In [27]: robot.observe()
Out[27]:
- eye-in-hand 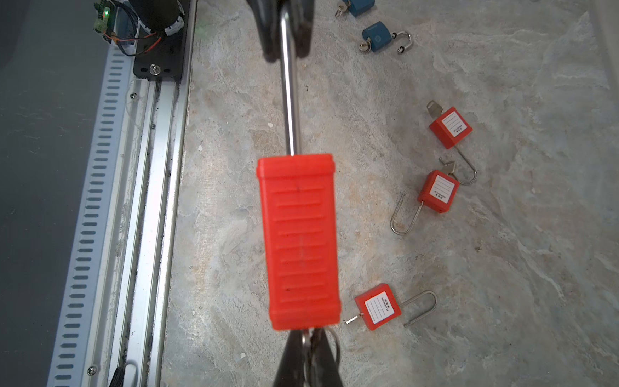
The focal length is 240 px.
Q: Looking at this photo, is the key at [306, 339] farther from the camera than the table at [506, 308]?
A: no
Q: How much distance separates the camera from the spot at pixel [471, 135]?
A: 39.5 centimeters
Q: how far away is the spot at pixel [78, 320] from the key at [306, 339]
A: 37.6 centimeters
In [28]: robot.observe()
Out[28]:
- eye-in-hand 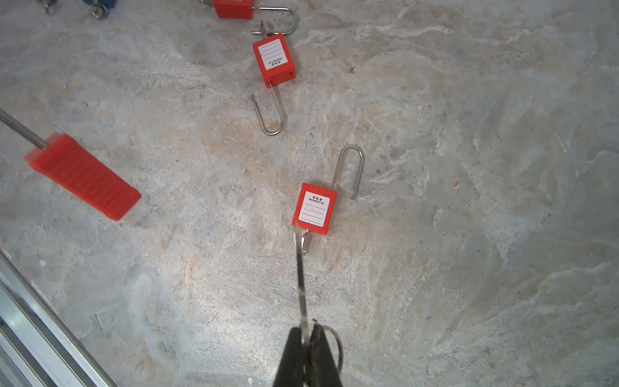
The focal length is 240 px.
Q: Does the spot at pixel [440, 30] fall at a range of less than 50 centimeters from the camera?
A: yes
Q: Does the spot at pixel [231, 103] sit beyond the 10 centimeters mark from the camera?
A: yes
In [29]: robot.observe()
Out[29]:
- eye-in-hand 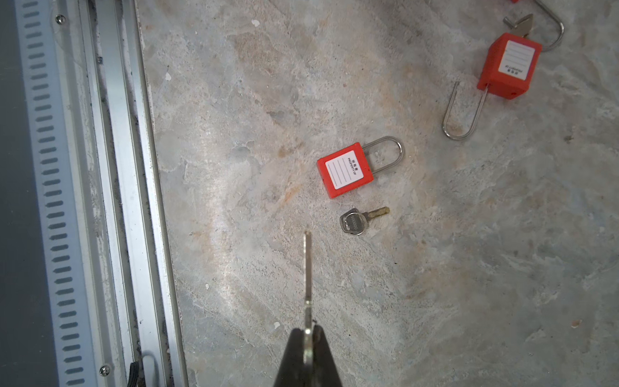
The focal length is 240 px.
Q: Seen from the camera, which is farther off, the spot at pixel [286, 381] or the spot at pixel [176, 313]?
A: the spot at pixel [176, 313]
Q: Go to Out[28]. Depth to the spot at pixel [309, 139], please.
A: 29.1 centimeters
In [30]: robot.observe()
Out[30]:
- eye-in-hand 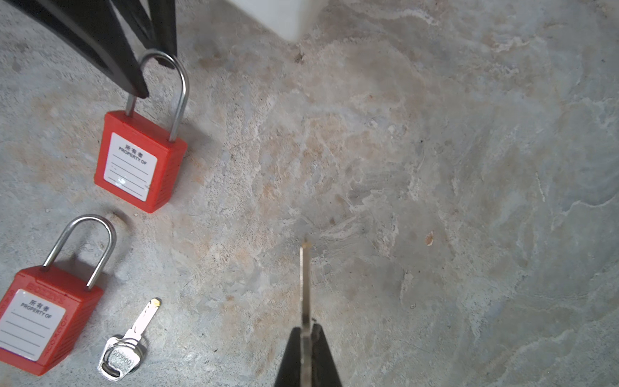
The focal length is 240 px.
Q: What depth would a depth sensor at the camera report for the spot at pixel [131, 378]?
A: 15.2 centimeters
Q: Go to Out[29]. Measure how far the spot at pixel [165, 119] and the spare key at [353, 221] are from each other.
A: 23.0 centimeters
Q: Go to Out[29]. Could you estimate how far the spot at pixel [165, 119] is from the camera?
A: 26.0 centimeters
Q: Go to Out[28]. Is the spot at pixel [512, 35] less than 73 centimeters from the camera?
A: yes
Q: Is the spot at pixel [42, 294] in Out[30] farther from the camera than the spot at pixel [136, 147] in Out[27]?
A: no
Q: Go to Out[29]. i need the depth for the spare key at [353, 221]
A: 24.9 centimeters
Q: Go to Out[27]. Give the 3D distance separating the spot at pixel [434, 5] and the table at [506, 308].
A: 48.1 centimeters
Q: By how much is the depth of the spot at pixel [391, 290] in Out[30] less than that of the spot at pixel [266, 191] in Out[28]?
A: 8.4 centimeters
